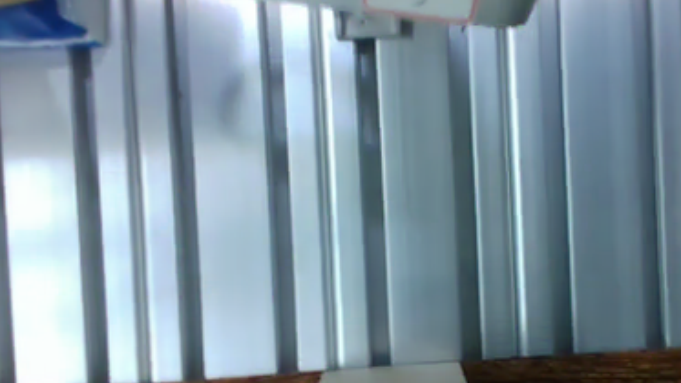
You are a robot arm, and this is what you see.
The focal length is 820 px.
The point at (377, 369) lies at roughly 13.9 in from the camera.
In camera coordinates, the point at (451, 51) has a depth of 13.9 in.
The point at (293, 283) has a depth from the camera of 14.2 in.
Going straight from the point at (316, 57) to the point at (293, 283) covers 3.9 in.
Measured from the camera, the point at (484, 272) is 13.9 in away.
Along the camera's viewing axis, the point at (557, 343) is 13.8 in out.
Seen from the camera, the point at (316, 57) lies at a depth of 14.1 in.
